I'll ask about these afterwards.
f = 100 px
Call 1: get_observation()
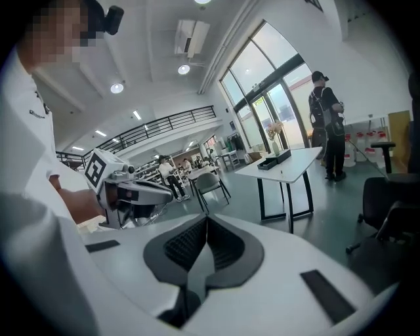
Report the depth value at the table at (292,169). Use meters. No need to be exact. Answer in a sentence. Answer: The camera is separated from the table at (292,169) by 0.6 metres.
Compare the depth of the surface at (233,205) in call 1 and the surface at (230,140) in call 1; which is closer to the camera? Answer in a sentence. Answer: Looking at the surface at (233,205) in call 1 and the surface at (230,140) in call 1, the camera sits closer to the surface at (233,205) in call 1.
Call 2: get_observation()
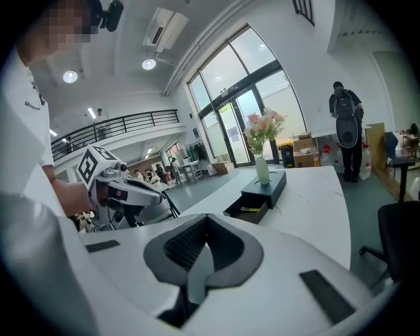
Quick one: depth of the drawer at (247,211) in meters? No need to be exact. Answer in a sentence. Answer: The distance from the camera to the drawer at (247,211) is 0.4 metres.
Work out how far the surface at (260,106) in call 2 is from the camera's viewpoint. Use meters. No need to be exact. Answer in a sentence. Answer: Measured from the camera, the surface at (260,106) in call 2 is 2.4 metres away.
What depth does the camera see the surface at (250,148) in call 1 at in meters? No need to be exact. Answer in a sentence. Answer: Seen from the camera, the surface at (250,148) in call 1 lies at a depth of 4.6 metres.
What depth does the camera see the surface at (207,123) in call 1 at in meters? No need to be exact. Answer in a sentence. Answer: The distance from the camera to the surface at (207,123) in call 1 is 5.0 metres.
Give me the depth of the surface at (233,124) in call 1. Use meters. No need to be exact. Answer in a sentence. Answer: The distance from the camera to the surface at (233,124) in call 1 is 4.6 metres.
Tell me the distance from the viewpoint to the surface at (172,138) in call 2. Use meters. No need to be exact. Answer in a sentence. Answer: The camera's distance to the surface at (172,138) in call 2 comes out to 5.3 metres.
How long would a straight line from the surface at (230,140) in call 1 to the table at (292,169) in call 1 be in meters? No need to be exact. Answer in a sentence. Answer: The Euclidean distance from the surface at (230,140) in call 1 to the table at (292,169) in call 1 measures 4.6 metres.
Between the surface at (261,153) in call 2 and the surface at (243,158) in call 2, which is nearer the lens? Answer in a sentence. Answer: Between the surface at (243,158) in call 2 and the surface at (261,153) in call 2, the one closer to the camera is the surface at (261,153) in call 2.
